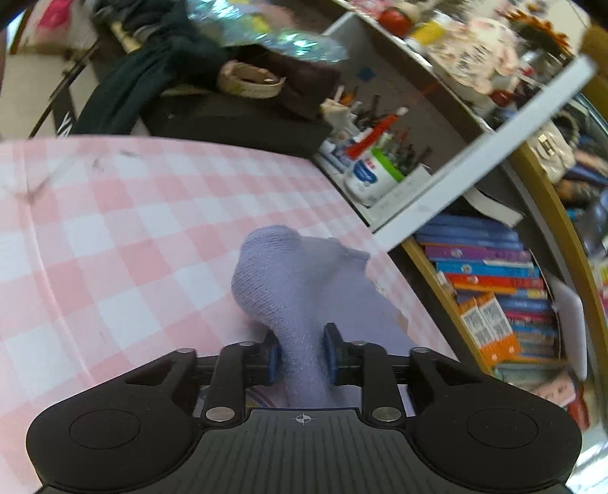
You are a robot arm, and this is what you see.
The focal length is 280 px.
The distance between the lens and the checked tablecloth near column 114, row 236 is 11.5 cm.
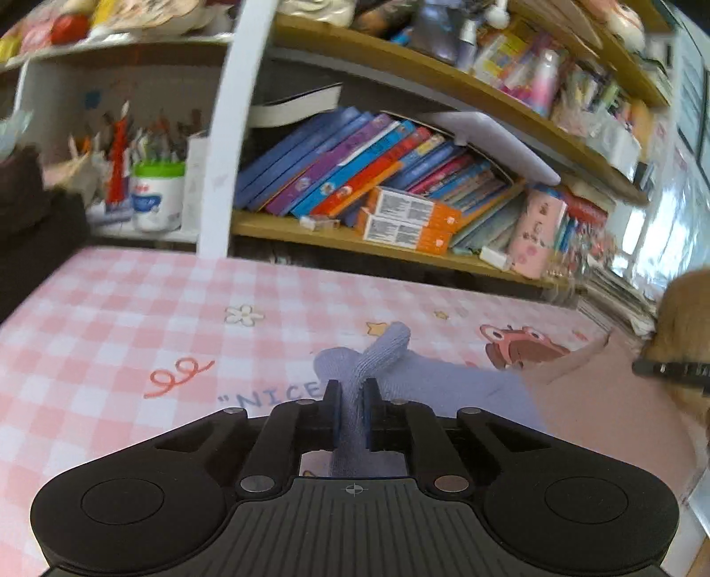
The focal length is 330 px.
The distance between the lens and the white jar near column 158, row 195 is 39.6 cm.
